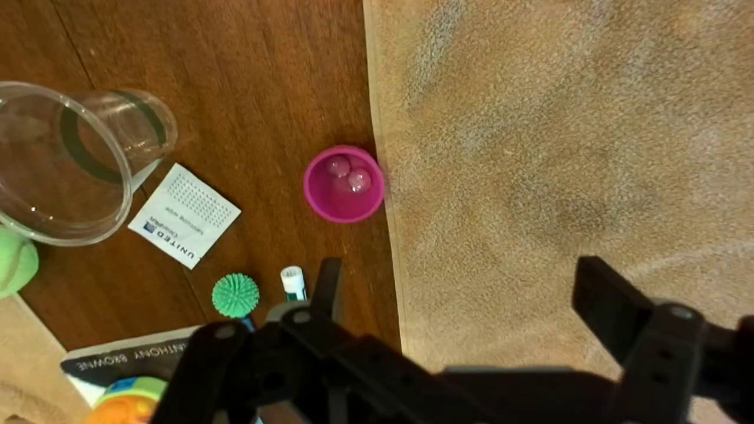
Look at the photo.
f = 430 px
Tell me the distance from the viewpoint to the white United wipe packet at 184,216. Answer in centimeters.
36.9 cm.
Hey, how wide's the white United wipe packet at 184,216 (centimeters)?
6.5 cm.
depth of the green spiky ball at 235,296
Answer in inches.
14.9 in.
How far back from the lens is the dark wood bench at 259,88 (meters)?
0.323 m.
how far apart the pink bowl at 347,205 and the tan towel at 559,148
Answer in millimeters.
172 mm.
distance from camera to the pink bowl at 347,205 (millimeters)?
351 mm.
